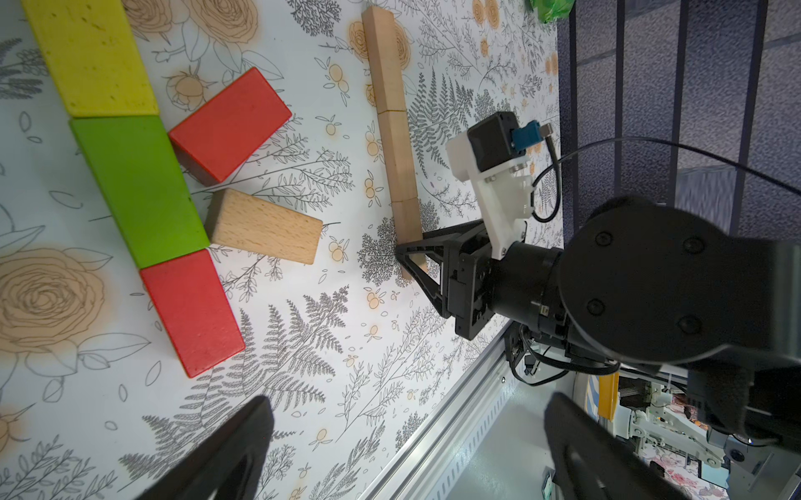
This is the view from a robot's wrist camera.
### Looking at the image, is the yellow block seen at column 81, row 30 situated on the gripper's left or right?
left

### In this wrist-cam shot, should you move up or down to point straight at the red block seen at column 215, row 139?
up

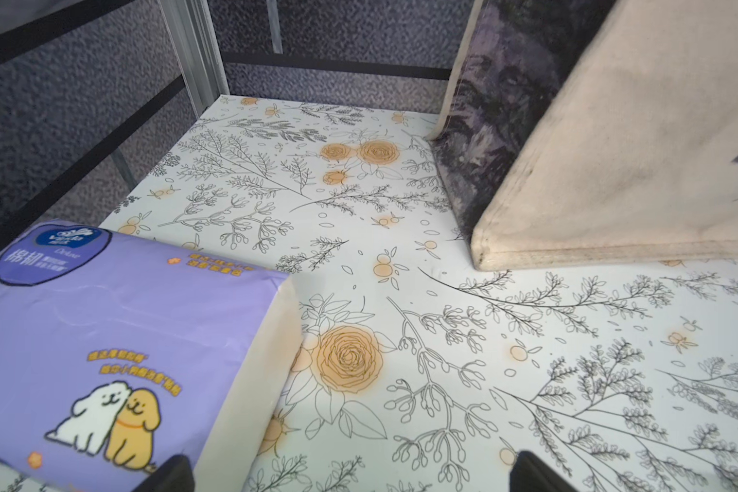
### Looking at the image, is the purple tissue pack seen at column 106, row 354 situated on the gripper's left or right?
left

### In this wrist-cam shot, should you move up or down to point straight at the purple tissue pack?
up

